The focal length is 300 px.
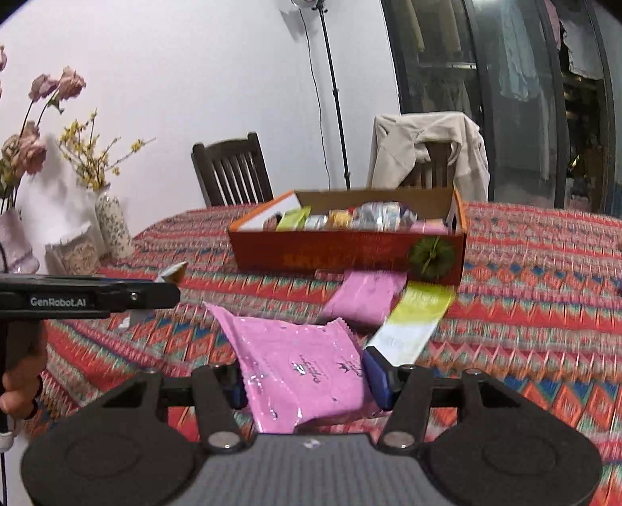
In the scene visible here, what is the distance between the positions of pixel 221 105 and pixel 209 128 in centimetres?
14.1

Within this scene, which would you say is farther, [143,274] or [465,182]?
[465,182]

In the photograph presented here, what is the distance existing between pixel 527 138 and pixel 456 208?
2.209 m

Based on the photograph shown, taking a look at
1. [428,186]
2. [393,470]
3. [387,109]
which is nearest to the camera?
[393,470]

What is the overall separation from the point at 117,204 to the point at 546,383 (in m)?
0.833

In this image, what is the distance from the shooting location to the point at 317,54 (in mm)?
1605

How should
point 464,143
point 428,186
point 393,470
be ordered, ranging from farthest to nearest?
point 428,186, point 464,143, point 393,470

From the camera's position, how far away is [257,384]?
0.106m

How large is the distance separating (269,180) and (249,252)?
107.4 centimetres

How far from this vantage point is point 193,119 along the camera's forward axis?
98.3 centimetres

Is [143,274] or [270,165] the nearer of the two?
[143,274]

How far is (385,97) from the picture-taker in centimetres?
170.8

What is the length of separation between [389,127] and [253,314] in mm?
1166

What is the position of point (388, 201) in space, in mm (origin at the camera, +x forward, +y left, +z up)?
(539, -143, 98)

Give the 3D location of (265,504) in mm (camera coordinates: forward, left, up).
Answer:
(35, 8, -40)

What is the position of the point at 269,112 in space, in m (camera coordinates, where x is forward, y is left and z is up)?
(1.398, 0.212, 0.724)

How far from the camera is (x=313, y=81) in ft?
5.560

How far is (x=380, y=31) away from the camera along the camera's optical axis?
1520 mm

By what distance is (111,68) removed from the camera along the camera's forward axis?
63.6 centimetres

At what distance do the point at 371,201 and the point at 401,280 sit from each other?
261mm

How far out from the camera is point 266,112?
137.5 cm

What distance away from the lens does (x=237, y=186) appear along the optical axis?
1.195m

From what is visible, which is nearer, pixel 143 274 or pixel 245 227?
pixel 245 227
